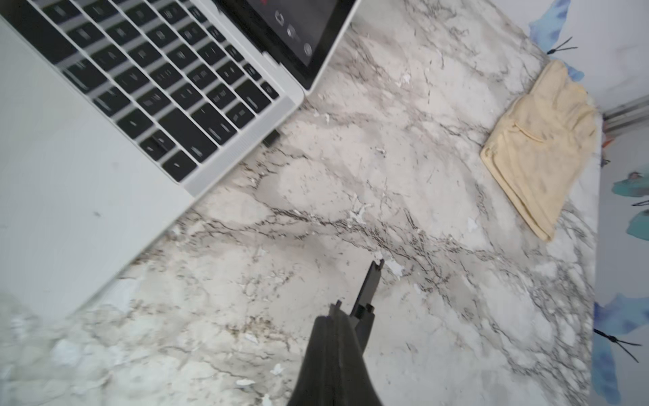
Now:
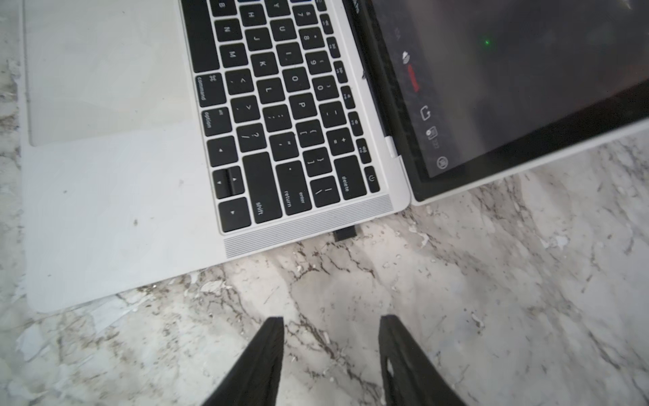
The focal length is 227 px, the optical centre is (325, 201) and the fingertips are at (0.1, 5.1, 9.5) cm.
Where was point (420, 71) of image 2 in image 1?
out of view
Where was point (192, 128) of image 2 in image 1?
[91, 115]
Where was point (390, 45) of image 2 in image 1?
out of view
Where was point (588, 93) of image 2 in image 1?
out of view
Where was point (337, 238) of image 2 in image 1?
[268, 145]
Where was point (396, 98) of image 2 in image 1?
[256, 21]
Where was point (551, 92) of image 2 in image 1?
out of view
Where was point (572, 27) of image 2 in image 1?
out of view
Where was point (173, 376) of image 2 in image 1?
[206, 298]
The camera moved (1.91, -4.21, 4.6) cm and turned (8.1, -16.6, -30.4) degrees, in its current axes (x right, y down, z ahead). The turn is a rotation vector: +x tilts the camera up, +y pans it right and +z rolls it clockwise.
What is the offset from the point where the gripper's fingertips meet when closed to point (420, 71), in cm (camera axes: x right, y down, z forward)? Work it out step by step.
Same point in image 1: out of view, so can't triangulate
Depth by eye ≈ 13.0 cm
Right of the camera ≈ 5.4 cm
Down from the camera ≈ -7.0 cm
From the fingertips = (right, down, depth) - fingertips = (5.4, -7.0, 13.0) - (0.1, 5.1, 9.5) = (5.3, -12.1, 3.5) cm
Between the fingers? no
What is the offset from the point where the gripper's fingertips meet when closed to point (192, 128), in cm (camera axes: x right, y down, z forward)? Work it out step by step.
Same point in image 1: (91, 115)
Lens distortion: small
With the camera's turn undone = (91, 115) rotated by (-8.1, 16.6, 30.4) degrees = (251, 94)
Shift in x = 251 - 192 = 59 px
Pixels from centre = 251 - 325 = -74 px
Depth = (focal length * move right - pixels from centre * move ahead) / shift = (227 * 1.91 - (-74) * 4.6) / 59 = (433.57 - (-340.4)) / 59 = 773.97 / 59 = 13.1 cm
Right of the camera ≈ -7.7 cm
Down from the camera ≈ -3.9 cm
From the fingertips = (right, down, depth) - fingertips = (-7.7, -3.9, 13.1) - (0.1, 5.1, 9.5) = (-7.8, -9.0, 3.6) cm
Between the fingers? no
